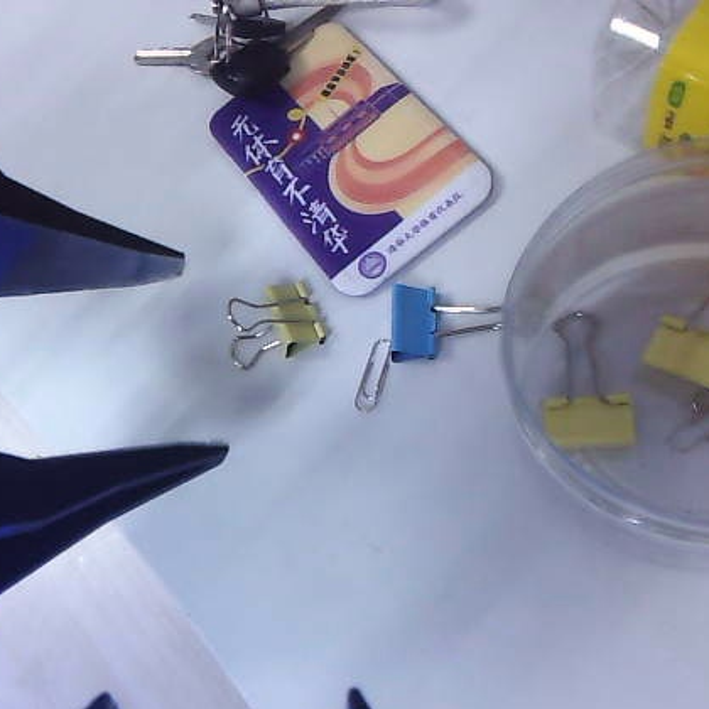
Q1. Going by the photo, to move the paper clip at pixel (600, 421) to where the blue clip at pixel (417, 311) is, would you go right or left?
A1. Left

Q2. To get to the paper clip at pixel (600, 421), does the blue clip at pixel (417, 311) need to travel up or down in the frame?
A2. Down

